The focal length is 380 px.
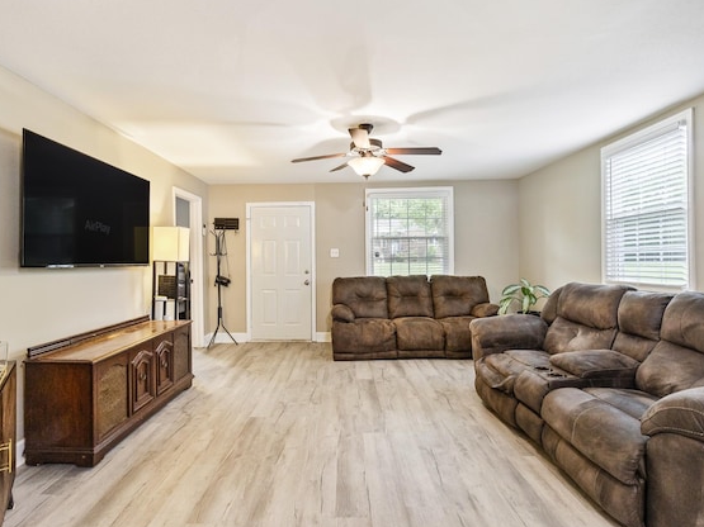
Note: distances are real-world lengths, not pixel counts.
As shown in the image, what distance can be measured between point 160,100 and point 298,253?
3269 mm

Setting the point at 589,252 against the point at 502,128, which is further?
the point at 589,252

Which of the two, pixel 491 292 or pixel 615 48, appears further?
pixel 491 292

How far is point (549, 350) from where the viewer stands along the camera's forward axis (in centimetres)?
319

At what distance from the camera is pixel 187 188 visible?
4797 millimetres

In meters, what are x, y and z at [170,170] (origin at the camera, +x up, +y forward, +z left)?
(1.08, 4.34, 2.11)

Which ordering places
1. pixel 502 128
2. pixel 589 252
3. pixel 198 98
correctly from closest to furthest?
pixel 198 98
pixel 502 128
pixel 589 252

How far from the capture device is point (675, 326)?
7.61ft

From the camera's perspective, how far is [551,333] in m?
3.27

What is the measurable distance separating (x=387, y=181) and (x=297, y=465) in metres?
4.25

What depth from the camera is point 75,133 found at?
2732 mm

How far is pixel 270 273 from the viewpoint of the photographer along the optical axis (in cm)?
571

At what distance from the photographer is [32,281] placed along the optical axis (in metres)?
2.33

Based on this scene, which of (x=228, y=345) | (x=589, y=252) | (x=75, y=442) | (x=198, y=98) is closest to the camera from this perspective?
(x=75, y=442)

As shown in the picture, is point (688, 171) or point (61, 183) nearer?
point (61, 183)

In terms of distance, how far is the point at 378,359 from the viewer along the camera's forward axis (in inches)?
188

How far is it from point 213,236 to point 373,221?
240 centimetres

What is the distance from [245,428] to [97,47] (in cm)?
257

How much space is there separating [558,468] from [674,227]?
2091 millimetres

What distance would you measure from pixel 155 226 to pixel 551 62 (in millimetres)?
3687

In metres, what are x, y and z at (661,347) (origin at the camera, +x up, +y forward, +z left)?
(-0.51, 2.38, -1.85)

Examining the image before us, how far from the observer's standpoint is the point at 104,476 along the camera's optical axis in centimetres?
214

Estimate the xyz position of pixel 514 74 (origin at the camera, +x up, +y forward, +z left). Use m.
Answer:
(1.18, 2.43, -1.01)
